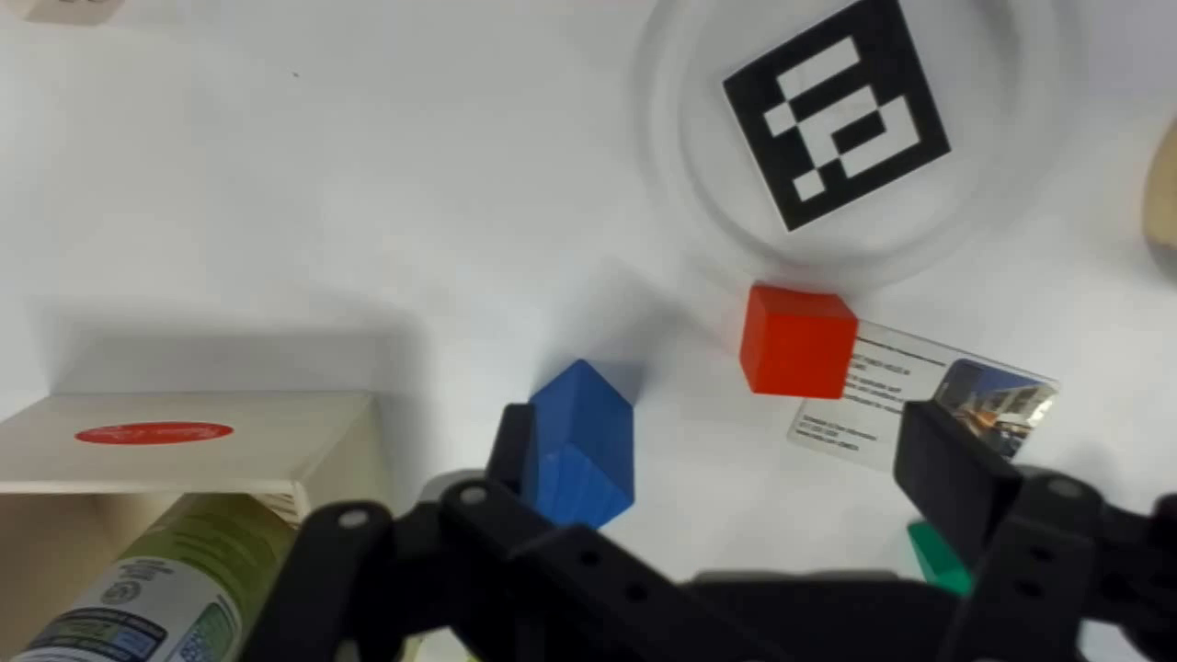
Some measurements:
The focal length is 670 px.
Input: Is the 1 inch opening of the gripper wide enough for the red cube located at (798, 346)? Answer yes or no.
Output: No
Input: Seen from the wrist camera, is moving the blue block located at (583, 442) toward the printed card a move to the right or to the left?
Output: Right
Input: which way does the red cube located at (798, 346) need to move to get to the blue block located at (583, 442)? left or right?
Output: Left
